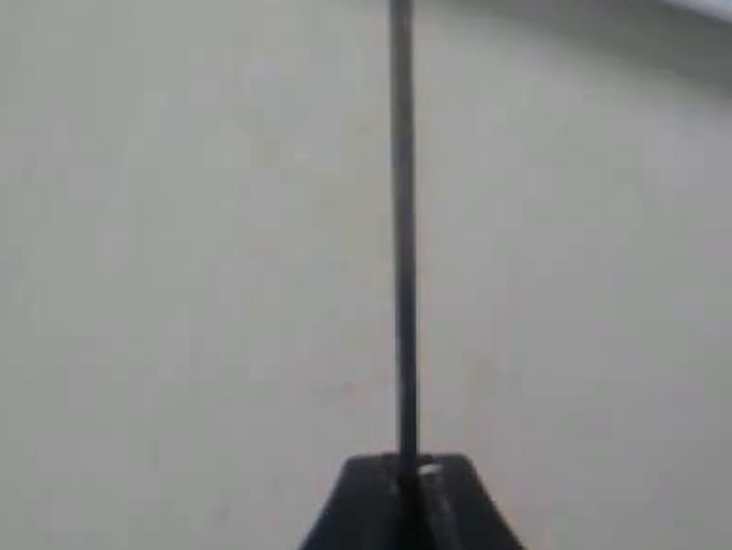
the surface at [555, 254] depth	230 millimetres
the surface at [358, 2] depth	233 millimetres
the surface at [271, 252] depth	236 millimetres
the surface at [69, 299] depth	240 millimetres
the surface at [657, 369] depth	228 millimetres
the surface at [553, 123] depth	230 millimetres
